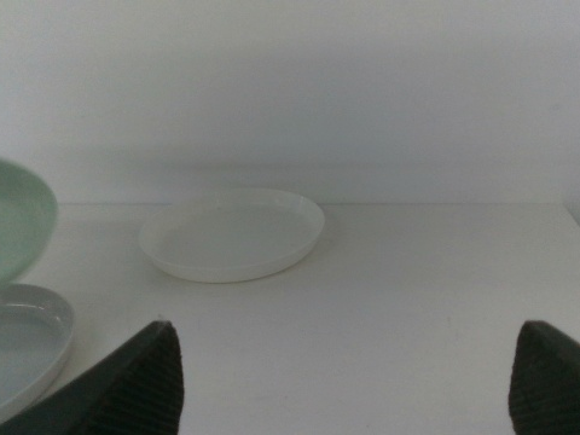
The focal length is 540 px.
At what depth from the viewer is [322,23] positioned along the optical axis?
1.843 feet

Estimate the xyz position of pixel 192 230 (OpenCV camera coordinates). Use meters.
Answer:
(-0.105, 0.014, 0.594)

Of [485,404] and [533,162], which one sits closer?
[485,404]

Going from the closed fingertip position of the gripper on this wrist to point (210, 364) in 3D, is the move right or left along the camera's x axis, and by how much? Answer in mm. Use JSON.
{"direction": "left", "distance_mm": 68}

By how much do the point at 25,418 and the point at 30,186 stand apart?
16.28 inches

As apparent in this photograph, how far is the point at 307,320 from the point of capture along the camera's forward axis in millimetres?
436

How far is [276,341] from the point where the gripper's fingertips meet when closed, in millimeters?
302

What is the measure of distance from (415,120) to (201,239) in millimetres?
264

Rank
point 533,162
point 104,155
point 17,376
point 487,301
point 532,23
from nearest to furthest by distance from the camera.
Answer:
point 17,376 → point 487,301 → point 532,23 → point 533,162 → point 104,155

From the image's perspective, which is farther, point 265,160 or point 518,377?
point 265,160

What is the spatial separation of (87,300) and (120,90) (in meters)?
0.252

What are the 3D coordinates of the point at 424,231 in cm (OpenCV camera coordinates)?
(14.3, 1.5, 57.3)

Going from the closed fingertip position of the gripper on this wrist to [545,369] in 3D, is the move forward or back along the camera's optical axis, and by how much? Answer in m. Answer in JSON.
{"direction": "back", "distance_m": 0.017}

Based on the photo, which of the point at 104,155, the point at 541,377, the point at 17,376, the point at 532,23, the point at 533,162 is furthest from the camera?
the point at 104,155

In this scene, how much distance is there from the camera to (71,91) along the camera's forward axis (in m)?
0.622

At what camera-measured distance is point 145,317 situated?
45.3 centimetres

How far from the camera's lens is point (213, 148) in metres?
0.632

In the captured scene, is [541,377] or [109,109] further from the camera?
[109,109]

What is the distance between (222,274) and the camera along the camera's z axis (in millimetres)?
486

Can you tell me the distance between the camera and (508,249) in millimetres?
527

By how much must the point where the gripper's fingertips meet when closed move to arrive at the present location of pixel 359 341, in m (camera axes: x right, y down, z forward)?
(0.041, 0.060, 0.290)

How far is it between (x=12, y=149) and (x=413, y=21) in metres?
0.481

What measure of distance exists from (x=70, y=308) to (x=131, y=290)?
0.061 meters

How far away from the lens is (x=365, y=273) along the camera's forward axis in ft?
1.632

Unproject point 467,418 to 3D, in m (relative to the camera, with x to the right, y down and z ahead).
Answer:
(0.109, 0.124, 0.334)

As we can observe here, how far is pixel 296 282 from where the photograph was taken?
0.491m

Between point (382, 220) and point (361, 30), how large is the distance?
201 millimetres
